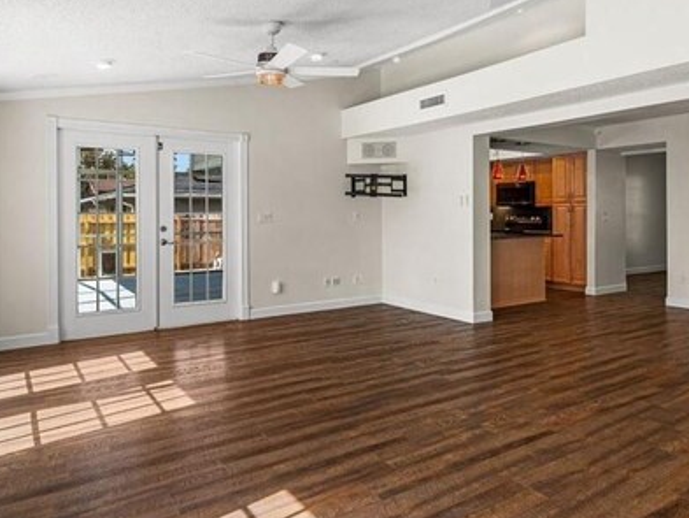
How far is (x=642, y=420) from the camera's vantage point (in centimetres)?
340

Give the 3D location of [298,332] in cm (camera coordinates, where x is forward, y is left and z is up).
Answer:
(576, 50, -78)

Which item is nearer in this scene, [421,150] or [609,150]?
[421,150]

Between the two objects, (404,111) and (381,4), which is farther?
(404,111)

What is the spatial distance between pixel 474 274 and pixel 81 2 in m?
4.74

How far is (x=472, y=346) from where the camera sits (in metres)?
5.18

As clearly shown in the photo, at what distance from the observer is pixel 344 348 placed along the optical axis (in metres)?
5.13

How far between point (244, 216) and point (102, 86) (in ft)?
6.83

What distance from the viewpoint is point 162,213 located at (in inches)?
229

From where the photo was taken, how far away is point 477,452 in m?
2.97

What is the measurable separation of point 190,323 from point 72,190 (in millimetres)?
1934

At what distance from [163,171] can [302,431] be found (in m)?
3.69

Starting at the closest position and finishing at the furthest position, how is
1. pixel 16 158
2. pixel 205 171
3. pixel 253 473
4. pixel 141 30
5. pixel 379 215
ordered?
pixel 253 473
pixel 141 30
pixel 16 158
pixel 205 171
pixel 379 215

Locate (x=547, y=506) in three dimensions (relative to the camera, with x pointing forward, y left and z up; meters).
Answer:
(2.44, -0.89, -1.07)

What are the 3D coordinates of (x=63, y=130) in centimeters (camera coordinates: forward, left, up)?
(519, 285, 130)

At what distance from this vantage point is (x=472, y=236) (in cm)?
618

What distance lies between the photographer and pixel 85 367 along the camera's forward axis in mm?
4469

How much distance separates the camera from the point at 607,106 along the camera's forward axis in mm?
4564

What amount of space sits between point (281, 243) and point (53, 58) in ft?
10.9

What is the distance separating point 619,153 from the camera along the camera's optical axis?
8.64 meters

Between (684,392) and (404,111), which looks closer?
(684,392)

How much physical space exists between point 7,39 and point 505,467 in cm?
409

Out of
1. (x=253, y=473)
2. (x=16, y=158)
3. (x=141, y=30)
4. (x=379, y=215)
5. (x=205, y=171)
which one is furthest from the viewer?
(x=379, y=215)
